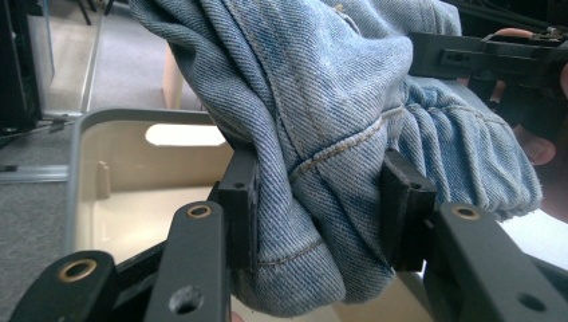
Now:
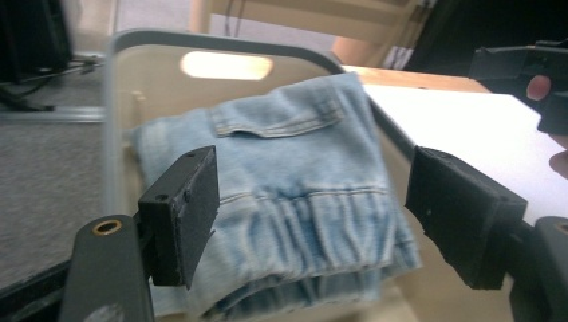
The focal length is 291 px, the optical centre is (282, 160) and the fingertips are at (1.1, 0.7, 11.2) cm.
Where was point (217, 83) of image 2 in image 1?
[179, 150]
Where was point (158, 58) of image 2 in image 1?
[123, 132]
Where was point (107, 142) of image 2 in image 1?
[71, 205]
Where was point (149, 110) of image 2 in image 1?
[111, 178]
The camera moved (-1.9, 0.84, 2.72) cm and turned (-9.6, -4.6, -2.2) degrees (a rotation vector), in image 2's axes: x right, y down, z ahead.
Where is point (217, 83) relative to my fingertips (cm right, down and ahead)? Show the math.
Match in image 1: (179, 150)
Lens distortion: small
Without the rotation = (179, 150) rotated by (9.6, 4.6, 2.2) degrees = (204, 98)
Shift in y = 98 - 83 = 15 px
Pixels from centre = 98 - 160 = -62 px
Depth = (focal length · move down - pixels from centre · move ahead) / shift = (291 · 0.84 - (-62) · 2.72) / 15 = (244.44 - (-168.64)) / 15 = 413.08 / 15 = 27.5 cm
Right of the camera = (x - centre x) · depth / focal length = (217 - 282) · 27.5 / 291 = -6.1 cm
Down from the camera = (y - centre y) · depth / focal length = (83 - 160) · 27.5 / 291 = -7.3 cm
From the fingertips = (right, down, depth) - fingertips = (-6.1, -7.3, 27.5) - (1.1, 0.7, 11.2) = (-7.2, -8.0, 16.3) cm
If I closed now, would that point be between the fingertips? no
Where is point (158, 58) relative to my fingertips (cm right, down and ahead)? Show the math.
Match in image 1: (123, 132)
Lens distortion: small
Without the rotation = (123, 132) rotated by (9.6, 4.6, 2.2) degrees = (150, 78)
Shift in y = 78 - 58 = 20 px
Pixels from centre = 78 - 160 = -82 px
Depth = (focal length · move down - pixels from centre · move ahead) / shift = (291 · 0.84 - (-82) · 2.72) / 20 = (244.44 - (-223.04)) / 20 = 467.48 / 20 = 23.4 cm
Right of the camera = (x - centre x) · depth / focal length = (158 - 282) · 23.4 / 291 = -10.0 cm
Down from the camera = (y - centre y) · depth / focal length = (58 - 160) · 23.4 / 291 = -8.2 cm
From the fingertips = (right, down, depth) - fingertips = (-10.0, -8.2, 23.4) - (1.1, 0.7, 11.2) = (-11.1, -8.9, 12.2) cm
If I closed now, would that point be between the fingertips? no
